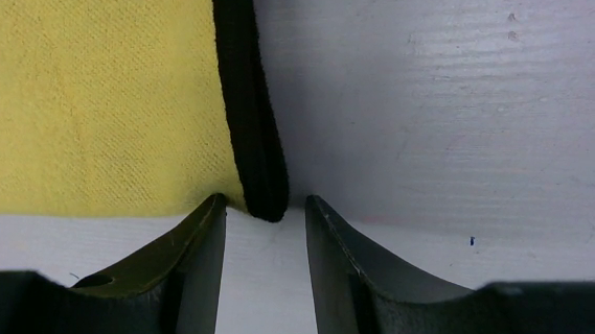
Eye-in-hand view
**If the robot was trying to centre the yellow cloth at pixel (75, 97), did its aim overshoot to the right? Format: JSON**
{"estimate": "yes"}

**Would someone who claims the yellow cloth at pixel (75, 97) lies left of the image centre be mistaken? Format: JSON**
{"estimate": "no"}

